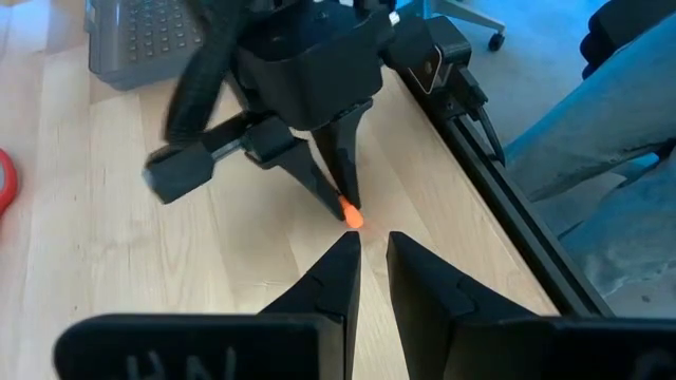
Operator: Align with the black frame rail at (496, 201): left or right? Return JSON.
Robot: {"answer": "right"}
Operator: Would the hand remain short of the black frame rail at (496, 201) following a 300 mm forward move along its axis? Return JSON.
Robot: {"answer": false}
